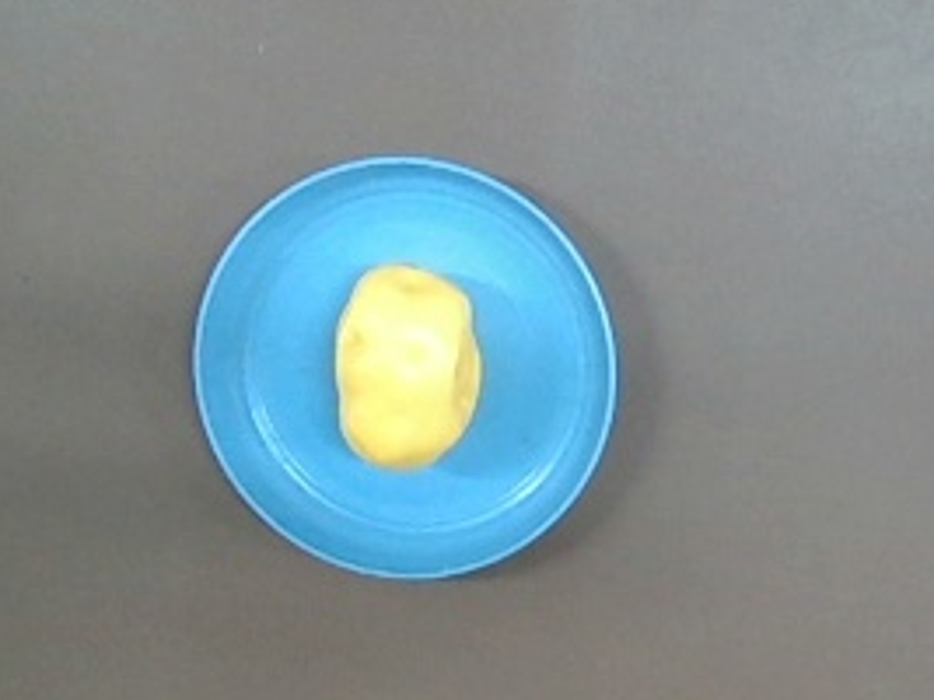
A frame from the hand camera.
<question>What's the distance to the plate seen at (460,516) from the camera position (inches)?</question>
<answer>25.9 inches</answer>
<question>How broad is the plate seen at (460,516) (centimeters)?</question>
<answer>19.9 centimeters</answer>
